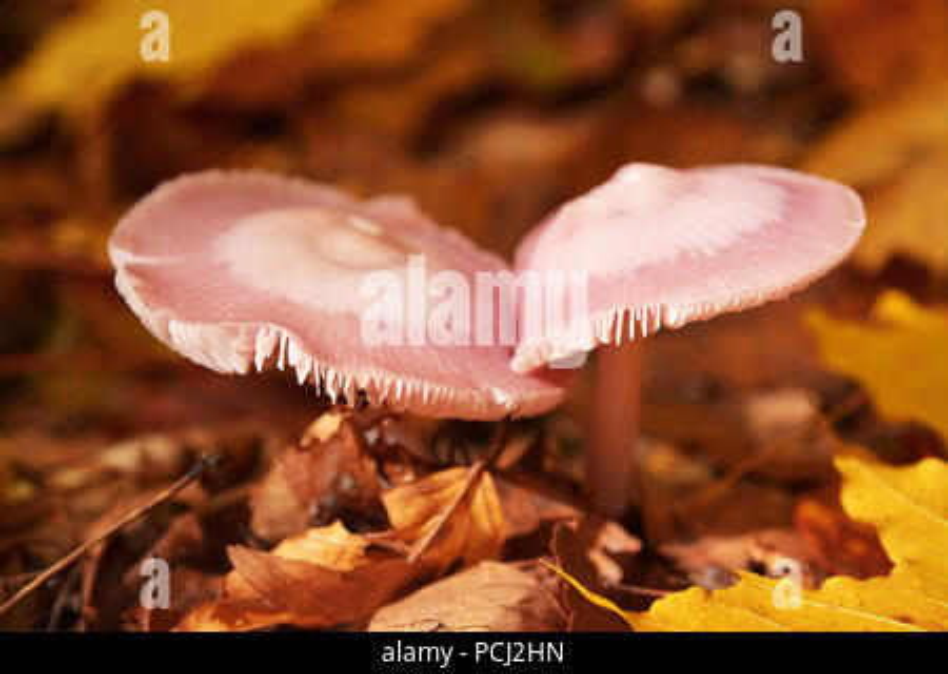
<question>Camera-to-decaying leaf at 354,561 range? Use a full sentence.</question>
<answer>The decaying leaf at 354,561 has a depth from the camera of 14.8 centimetres.</answer>
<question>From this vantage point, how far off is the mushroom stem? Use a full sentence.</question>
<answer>The mushroom stem is at a depth of 16.9 centimetres.</answer>
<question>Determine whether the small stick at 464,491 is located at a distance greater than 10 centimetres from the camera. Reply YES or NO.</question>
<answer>YES</answer>
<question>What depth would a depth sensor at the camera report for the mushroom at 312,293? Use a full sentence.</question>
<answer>The mushroom at 312,293 has a depth from the camera of 15.0 centimetres.</answer>
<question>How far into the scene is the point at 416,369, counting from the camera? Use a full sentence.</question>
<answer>In this image, the depth of the point at 416,369 is roughly 14.2 centimetres.</answer>
